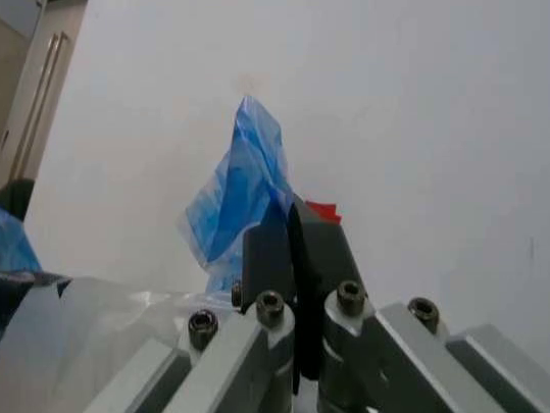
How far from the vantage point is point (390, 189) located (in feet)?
1.613

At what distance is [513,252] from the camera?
0.419 m

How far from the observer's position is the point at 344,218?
1.661 feet

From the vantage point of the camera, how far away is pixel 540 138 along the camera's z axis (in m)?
0.437

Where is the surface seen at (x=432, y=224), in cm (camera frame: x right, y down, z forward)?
(21.0, 1.9, 46.0)

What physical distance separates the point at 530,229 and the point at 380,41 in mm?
293

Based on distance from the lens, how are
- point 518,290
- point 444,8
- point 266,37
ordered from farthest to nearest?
point 266,37 > point 444,8 > point 518,290

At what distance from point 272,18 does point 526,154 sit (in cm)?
44.4

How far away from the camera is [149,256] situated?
0.632 meters

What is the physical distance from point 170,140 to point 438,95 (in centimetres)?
48.9

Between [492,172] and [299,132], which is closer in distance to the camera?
[492,172]

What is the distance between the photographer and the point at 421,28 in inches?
20.78

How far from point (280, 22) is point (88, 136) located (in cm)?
51.2

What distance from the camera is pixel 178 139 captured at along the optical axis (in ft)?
2.205

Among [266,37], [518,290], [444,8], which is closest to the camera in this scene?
[518,290]

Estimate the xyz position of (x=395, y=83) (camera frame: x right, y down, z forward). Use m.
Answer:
(0.184, -0.142, 0.524)

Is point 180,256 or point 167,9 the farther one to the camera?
point 167,9

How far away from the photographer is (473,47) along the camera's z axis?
19.37 inches

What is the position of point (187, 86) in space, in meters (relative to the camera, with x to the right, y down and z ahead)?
(-0.188, -0.192, 0.696)

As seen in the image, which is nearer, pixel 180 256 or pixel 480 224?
pixel 480 224

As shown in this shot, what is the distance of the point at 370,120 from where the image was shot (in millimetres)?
526

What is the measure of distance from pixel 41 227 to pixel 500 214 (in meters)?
0.935

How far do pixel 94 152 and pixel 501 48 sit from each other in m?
0.802
